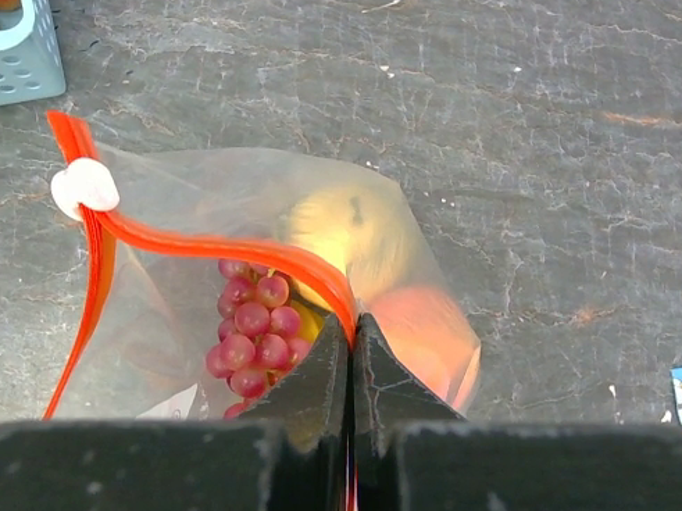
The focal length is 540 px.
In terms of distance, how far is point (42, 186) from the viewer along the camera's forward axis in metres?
0.352

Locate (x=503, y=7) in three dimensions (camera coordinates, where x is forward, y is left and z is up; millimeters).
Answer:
(440, -134, 204)

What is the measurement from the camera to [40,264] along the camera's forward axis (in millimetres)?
342

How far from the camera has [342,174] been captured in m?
0.386

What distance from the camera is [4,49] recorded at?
0.282 meters

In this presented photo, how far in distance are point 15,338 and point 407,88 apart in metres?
0.314

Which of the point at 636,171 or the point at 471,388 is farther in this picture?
the point at 636,171

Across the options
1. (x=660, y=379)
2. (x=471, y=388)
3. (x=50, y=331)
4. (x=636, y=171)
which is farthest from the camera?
(x=636, y=171)

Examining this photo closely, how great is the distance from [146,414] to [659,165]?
0.429 m

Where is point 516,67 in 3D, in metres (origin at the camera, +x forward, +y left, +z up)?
(0.430, -0.141, 0.151)

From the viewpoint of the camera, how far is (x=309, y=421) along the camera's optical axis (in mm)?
78

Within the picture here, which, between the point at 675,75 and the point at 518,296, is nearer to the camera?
the point at 518,296

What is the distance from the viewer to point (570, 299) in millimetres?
396

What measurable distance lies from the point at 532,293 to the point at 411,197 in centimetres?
11.3

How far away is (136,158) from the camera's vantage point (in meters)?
0.365

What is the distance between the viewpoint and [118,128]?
36.8 centimetres

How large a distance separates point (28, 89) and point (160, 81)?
0.081 meters

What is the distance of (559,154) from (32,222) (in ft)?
1.240

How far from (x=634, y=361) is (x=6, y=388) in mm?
423

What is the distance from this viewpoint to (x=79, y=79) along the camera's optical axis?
0.371 metres

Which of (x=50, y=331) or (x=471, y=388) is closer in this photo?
(x=50, y=331)

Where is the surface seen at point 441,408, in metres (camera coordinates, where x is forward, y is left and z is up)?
(0.084, -0.016, -0.024)

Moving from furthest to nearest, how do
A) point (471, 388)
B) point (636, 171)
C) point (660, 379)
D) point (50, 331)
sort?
point (636, 171), point (660, 379), point (471, 388), point (50, 331)
